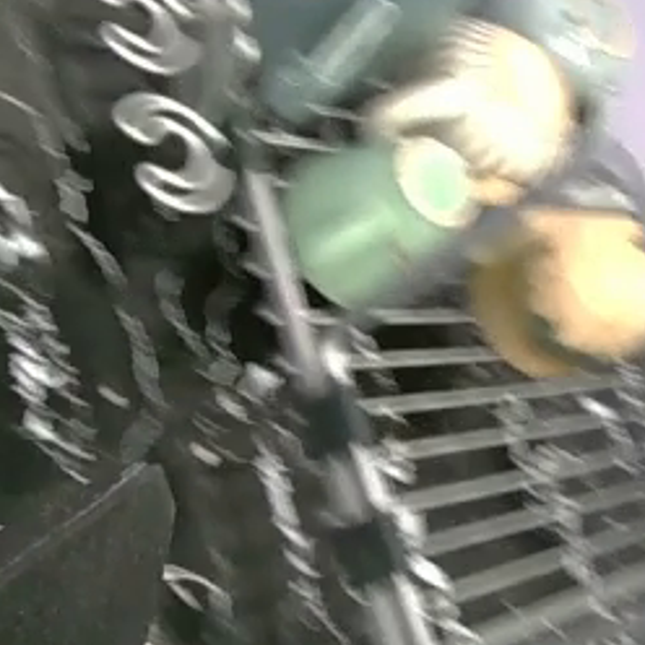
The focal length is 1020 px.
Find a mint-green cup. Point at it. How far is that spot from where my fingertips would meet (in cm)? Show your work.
Where the fingertips would meet: at (445, 497), depth ≈ 14.9 cm
Mint-green cup: at (370, 211), depth ≈ 45.8 cm
Forward = object depth − fingertip depth = 45.8 − 14.9 = 30.9 cm
Right of the fingertips ≈ -3.8 cm
Down from the fingertips ≈ -8.9 cm
Straight-line distance = √(forward² + right² + down²) = √(30.9² + (-3.8)² + (-8.9)²) = 32.4 cm
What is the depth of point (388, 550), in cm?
39.8
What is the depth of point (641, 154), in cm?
91.4
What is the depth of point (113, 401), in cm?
43.2
